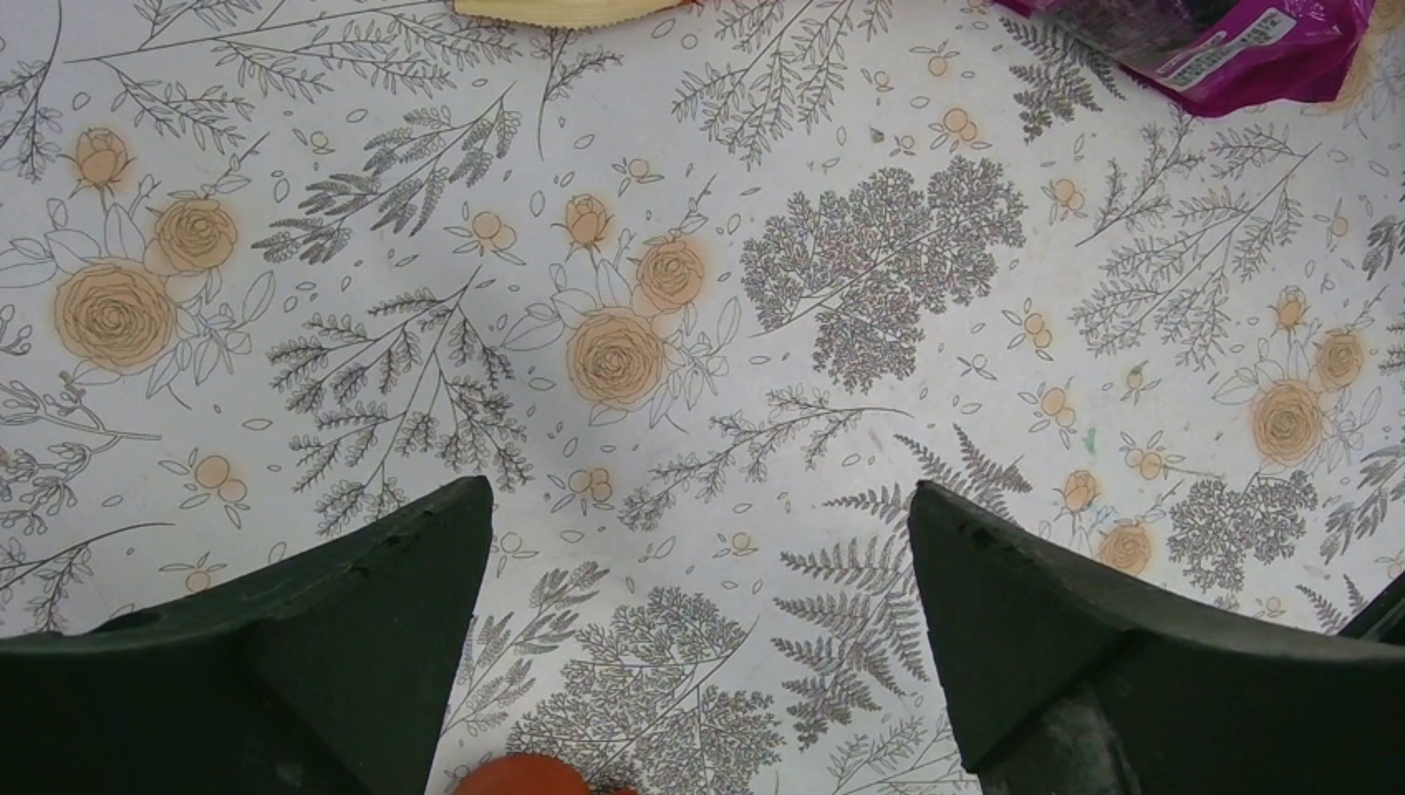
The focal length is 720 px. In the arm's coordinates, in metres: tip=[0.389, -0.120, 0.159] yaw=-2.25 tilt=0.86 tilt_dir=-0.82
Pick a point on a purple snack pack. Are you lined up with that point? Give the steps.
Purple snack pack: at (1256, 57)
Going straight down, the gripper lands at: (642, 442)
Error right in the image ≈ 0.241 m
Error up in the image ≈ 0.156 m
Image right, in the arm's axes = (cos(yaw), sin(yaw)) = (cos(-2.25), sin(-2.25)) = (-0.628, -0.778)
Image up, in the arm's axes = (-sin(yaw), cos(yaw)) = (0.778, -0.628)
Move = error right * image right + error up * image up = 0.241 * (-0.628, -0.778) + 0.156 * (0.778, -0.628) = (-0.030, -0.285) m
Goal = tip + move = (0.389, -0.120) + (-0.030, -0.285) = (0.359, -0.405) m
Distance to move = sqrt((-0.030)^2 + (-0.285)^2) = 0.287 m
Lined up (within 0.02 m)? 0.287 >= 0.02, so no
